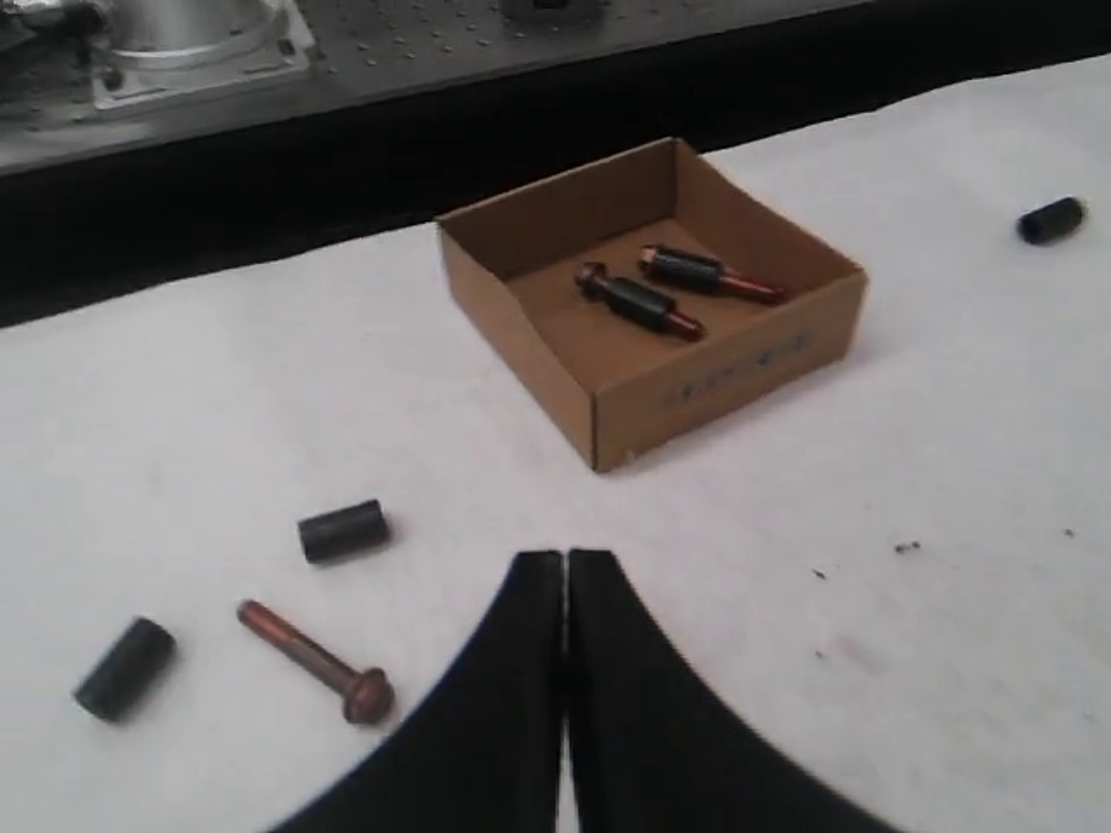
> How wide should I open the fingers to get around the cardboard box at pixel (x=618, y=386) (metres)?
Best guess: 0.157 m.
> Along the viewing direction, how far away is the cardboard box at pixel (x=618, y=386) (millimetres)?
Estimated at 351 mm.
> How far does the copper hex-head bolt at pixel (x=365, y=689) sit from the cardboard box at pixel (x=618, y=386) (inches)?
Around 5.9 in.
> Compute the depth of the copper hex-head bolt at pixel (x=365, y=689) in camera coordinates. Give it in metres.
I'd estimate 0.293 m.
